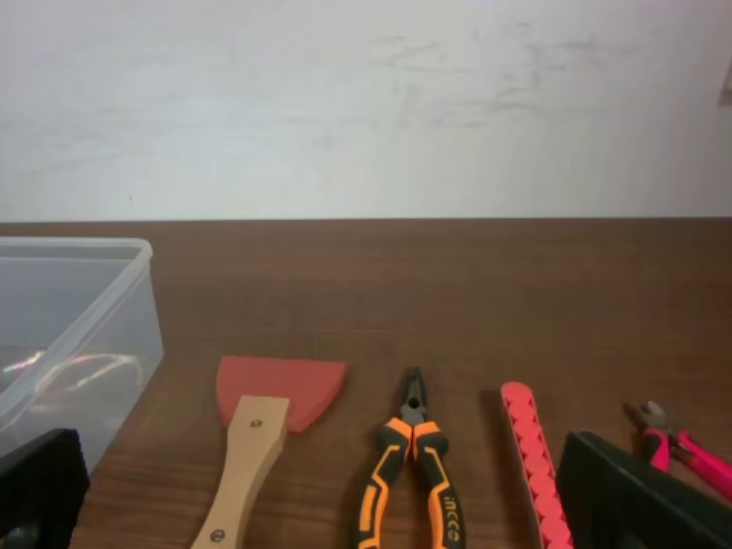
Input: Tell me which of the pale wall at (321, 107) and the scraper at (263, 427) sits nearer to the lens.
Output: The scraper is in front.
Input: Identify the one closer to the camera: the surface at (41, 109) or the orange bit strip at (532, 464).
Output: Going with the orange bit strip at (532, 464).
Input: What is the depth value of the surface at (423, 336), in m?
Output: Approximately 0.414 meters.
